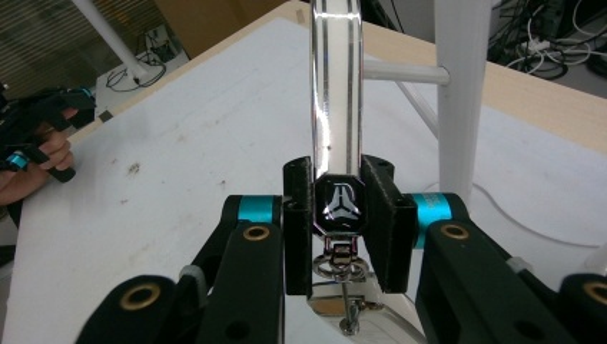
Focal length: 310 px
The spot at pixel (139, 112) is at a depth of 0.513 metres.
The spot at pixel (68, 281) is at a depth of 0.322 metres.
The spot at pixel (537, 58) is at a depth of 1.264 metres.
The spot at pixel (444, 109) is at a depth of 0.153 metres.
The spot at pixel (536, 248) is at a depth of 0.194 metres.
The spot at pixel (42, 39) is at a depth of 2.430 metres.
